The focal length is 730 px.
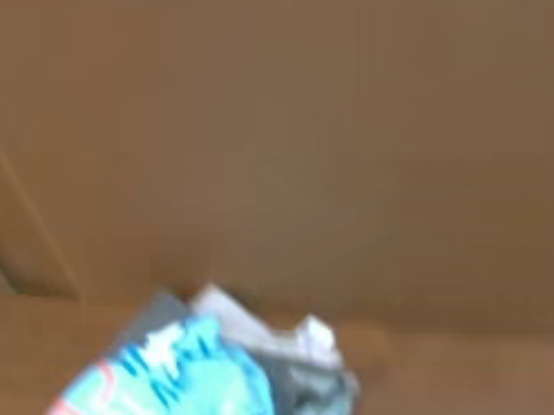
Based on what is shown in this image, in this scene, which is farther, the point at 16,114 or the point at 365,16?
the point at 16,114

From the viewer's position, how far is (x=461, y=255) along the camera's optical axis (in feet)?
2.37

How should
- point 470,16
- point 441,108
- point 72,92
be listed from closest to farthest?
point 470,16 → point 441,108 → point 72,92

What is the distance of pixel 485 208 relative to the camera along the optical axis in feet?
2.20

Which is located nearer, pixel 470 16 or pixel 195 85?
pixel 470 16

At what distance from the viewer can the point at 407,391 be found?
756mm

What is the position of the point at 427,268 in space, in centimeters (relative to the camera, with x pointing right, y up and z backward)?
(15.3, -6.4, -74.4)

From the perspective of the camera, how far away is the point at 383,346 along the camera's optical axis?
806 mm

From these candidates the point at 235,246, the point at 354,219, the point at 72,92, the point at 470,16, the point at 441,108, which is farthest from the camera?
the point at 235,246

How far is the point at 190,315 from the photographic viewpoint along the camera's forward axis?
73.6cm

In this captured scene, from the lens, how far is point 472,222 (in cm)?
68.6

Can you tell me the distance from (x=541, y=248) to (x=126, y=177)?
41.1cm

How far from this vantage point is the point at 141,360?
0.69 metres

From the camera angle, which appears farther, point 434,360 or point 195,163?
point 434,360

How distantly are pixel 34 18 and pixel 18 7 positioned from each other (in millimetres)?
15

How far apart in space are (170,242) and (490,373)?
1.217 feet

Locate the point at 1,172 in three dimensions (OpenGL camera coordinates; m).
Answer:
(-0.293, 0.036, -0.767)

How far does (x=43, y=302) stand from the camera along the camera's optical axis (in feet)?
3.00

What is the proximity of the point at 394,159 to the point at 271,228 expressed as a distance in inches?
6.27

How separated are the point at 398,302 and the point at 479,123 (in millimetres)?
253

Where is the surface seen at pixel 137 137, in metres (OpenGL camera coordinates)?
(-0.132, 0.065, -0.691)

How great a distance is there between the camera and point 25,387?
0.81 m

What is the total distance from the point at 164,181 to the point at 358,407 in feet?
1.01
